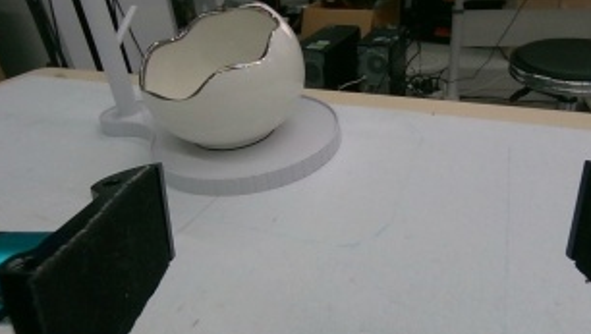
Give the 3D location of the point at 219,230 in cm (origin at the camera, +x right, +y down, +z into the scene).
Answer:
(-5.0, 4.2, 28.5)

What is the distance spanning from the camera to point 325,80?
5.524ft

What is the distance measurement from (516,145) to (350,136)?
0.140m

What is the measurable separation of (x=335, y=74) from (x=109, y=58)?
140.2 centimetres

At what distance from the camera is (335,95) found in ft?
1.612

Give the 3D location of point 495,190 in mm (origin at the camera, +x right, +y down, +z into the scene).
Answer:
(142, 16, 287)

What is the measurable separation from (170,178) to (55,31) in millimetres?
1201

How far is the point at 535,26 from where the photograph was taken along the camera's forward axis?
1583mm

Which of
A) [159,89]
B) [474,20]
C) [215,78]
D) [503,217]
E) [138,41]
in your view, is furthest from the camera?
[138,41]

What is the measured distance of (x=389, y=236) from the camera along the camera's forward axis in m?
0.261

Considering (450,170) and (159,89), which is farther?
(159,89)

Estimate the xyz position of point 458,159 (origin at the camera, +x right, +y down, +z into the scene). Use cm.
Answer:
(13.0, -0.6, 32.6)

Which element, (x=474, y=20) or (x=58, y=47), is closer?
(x=58, y=47)

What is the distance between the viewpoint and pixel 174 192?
1.091ft

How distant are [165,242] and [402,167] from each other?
0.261 metres

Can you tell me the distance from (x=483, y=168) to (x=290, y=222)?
0.153 metres

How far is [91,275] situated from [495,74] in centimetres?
241.7

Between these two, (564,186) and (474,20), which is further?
(474,20)

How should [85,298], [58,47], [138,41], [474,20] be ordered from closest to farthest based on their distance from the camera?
[85,298] → [58,47] → [474,20] → [138,41]

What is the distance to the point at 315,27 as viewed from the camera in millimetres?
2586

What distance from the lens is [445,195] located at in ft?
0.946

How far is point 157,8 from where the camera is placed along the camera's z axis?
1.911 metres

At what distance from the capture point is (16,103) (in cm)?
54.7
